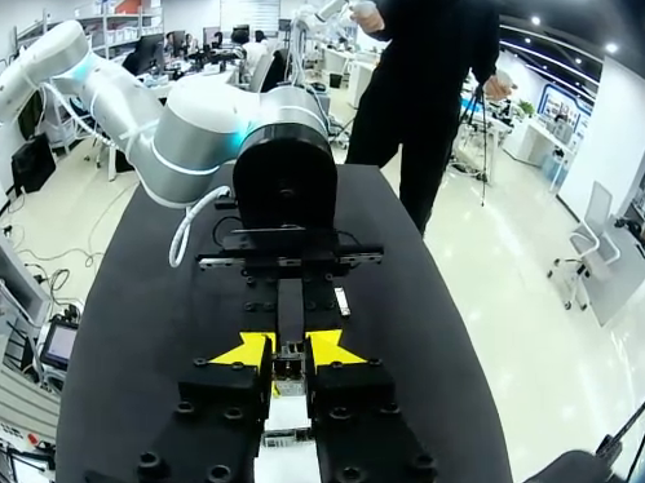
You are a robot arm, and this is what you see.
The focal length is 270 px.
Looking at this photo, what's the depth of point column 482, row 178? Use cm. I'd estimate 254.9 cm.
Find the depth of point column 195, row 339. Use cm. 35.6 cm or so.
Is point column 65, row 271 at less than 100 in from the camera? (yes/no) yes
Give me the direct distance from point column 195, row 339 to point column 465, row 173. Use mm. Just about 3039 mm.
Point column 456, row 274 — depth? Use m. It's about 1.593 m away.
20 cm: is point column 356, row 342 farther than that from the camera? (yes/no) yes
